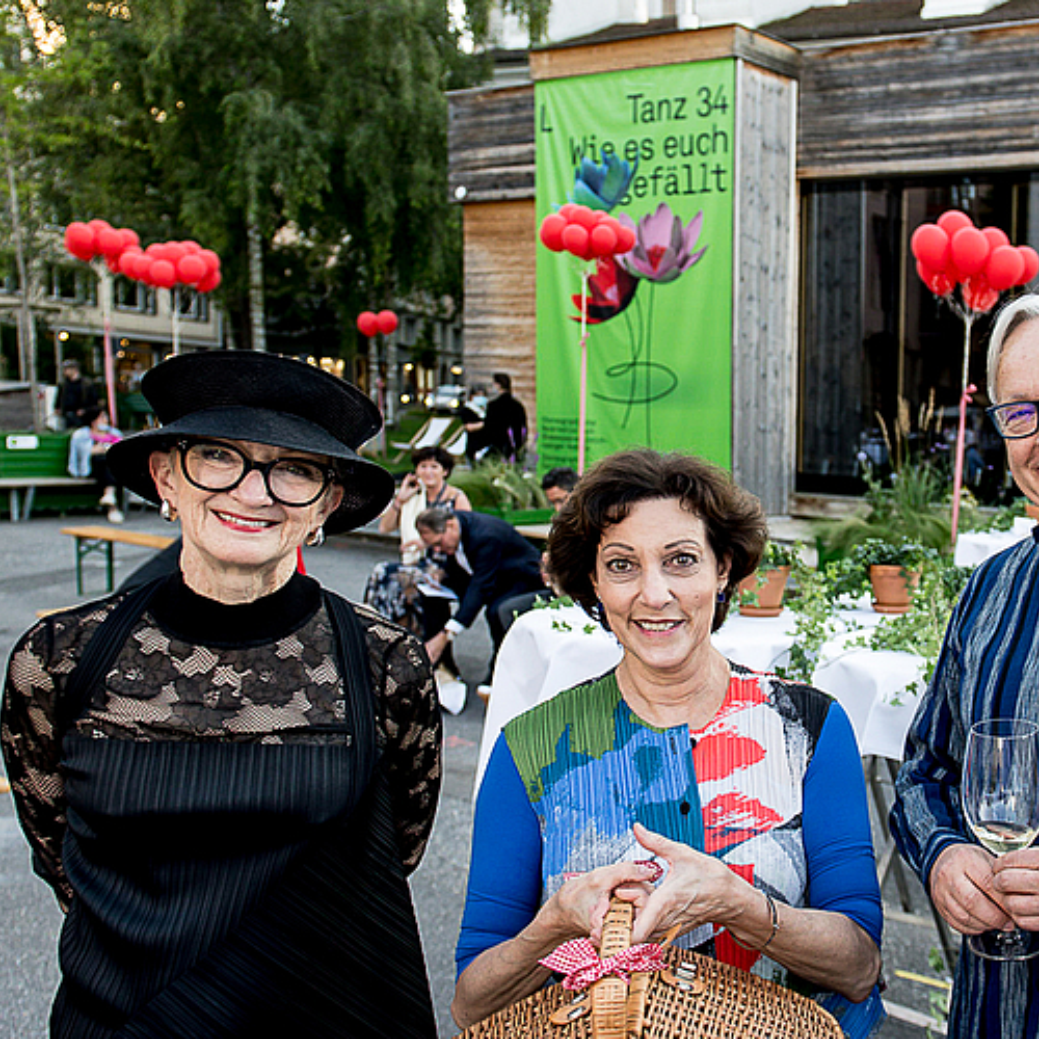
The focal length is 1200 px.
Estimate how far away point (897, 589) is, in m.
4.773
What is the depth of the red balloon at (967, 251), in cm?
666.4
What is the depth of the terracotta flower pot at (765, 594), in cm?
460.2
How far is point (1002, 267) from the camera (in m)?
6.785
